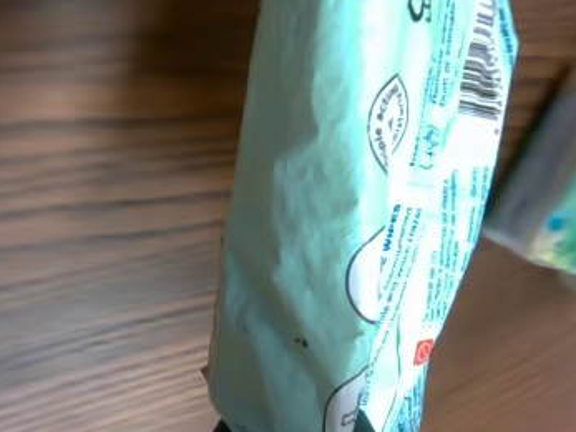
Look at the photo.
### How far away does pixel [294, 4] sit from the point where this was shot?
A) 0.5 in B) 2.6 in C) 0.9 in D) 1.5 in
B)

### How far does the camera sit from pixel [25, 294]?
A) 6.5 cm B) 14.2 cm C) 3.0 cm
B)

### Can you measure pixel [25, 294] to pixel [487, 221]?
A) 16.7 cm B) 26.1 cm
A)

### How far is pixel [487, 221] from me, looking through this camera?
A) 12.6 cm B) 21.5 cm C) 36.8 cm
B)

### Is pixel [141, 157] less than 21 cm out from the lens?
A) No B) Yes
B)

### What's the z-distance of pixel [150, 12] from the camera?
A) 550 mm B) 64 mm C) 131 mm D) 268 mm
C)

